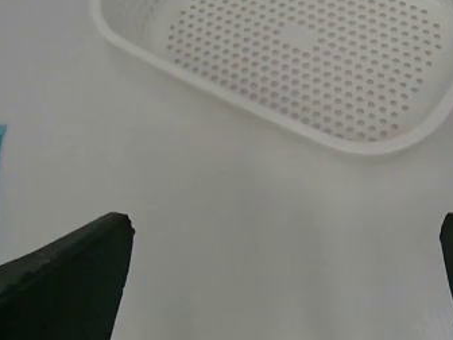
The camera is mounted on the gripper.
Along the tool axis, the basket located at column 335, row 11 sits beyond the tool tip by 38.1 cm.
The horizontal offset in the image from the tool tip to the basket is 4.3 cm right.
